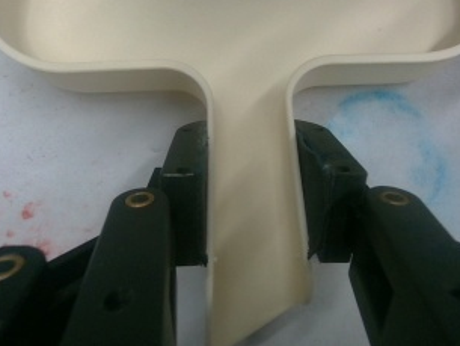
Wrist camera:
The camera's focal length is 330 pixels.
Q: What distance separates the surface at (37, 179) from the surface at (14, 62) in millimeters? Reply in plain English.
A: 49mm or so.
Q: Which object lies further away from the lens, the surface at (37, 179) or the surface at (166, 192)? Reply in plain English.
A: The farther one is the surface at (37, 179).
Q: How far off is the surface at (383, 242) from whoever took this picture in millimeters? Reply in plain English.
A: It's 62mm away.
